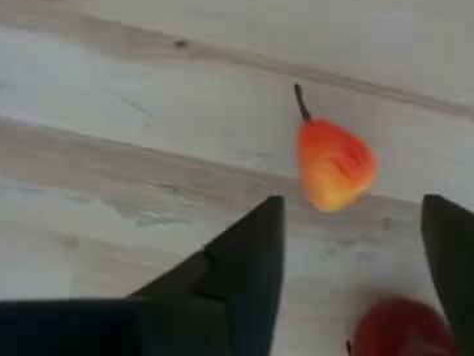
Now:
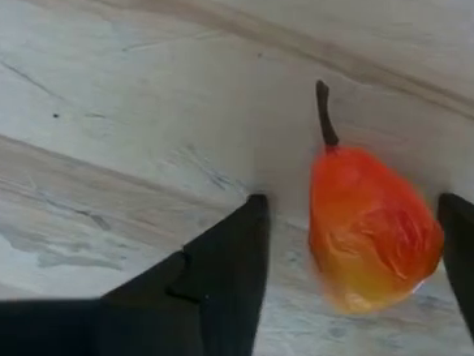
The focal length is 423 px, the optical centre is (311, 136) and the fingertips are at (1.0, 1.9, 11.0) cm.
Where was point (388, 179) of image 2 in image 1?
[341, 132]
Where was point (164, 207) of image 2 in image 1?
[215, 176]
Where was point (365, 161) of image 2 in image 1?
[326, 124]
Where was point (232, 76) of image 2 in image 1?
[248, 89]
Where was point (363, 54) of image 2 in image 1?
[320, 68]
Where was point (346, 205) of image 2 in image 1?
[318, 147]
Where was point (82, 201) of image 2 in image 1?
[164, 178]
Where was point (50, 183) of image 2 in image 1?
[144, 168]
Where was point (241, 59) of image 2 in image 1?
[251, 79]
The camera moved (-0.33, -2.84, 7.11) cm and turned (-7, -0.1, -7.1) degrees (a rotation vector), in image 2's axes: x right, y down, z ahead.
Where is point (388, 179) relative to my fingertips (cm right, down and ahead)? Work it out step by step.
In image 1: (341, 132)
Lens distortion: small
With the camera's turn undone = (341, 132) rotated by (7, 0.1, 7.1) degrees = (345, 84)
Parallax in y = 84 − 179 = -95 px
Pixels from centre = 84 − 136 = -52 px
Depth = (focal length × move down − pixels from centre × move ahead) ÷ parallax = (423 × (-2.84) − (-52) × 7.11) ÷ (-95) = (-1201.32 − (-369.72)) ÷ (-95) = -831.6 ÷ (-95) = 8.8 cm
Right of the camera = (x − centre x) × depth ÷ focal length = (388 − 311) × 8.8 ÷ 423 = 1.6 cm
Down from the camera = (y − centre y) × depth ÷ focal length = (179 − 136) × 8.8 ÷ 423 = 0.9 cm
From the fingertips = (right, down, depth) − fingertips = (1.6, 0.9, 8.8) − (1.0, 1.9, 11.0) = (0.6, -1.0, -2.2) cm
Between the fingers? maybe
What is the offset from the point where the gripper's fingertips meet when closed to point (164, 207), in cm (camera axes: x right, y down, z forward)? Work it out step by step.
In image 1: (215, 176)
Lens distortion: small
With the camera's turn undone = (215, 176) rotated by (7, 0.1, 7.1) degrees = (215, 112)
Parallax in y = 112 − 207 = -95 px
Pixels from centre = 112 − 136 = -24 px
Depth = (focal length × move down − pixels from centre × move ahead) ÷ parallax = (423 × (-2.84) − (-24) × 7.11) ÷ (-95) = (-1201.32 − (-170.64)) ÷ (-95) = -1030.68 ÷ (-95) = 10.8 cm
Right of the camera = (x − centre x) × depth ÷ focal length = (164 − 311) × 10.8 ÷ 423 = -3.8 cm
Down from the camera = (y − centre y) × depth ÷ focal length = (207 − 136) × 10.8 ÷ 423 = 1.8 cm
From the fingertips = (right, down, depth) − fingertips = (-3.8, 1.8, 10.8) − (1.0, 1.9, 11.0) = (-4.8, -0.1, -0.2) cm
Between the fingers? maybe
